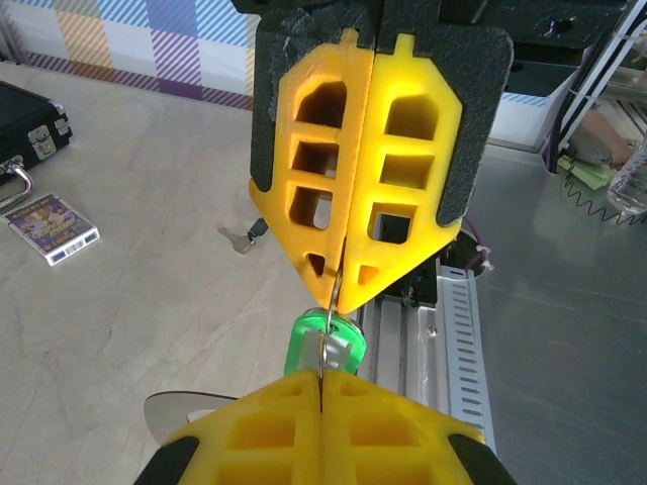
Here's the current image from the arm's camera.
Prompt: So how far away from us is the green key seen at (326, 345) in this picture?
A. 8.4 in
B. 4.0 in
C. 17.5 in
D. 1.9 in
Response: B. 4.0 in

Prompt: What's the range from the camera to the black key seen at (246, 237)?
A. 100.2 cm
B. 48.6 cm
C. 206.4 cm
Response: B. 48.6 cm

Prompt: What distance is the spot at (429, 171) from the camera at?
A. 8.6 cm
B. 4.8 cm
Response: A. 8.6 cm

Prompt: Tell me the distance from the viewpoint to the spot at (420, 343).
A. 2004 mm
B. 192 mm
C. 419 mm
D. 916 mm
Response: C. 419 mm

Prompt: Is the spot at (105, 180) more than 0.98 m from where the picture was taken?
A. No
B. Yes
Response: A. No

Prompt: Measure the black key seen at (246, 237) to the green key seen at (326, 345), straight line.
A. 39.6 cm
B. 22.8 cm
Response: A. 39.6 cm

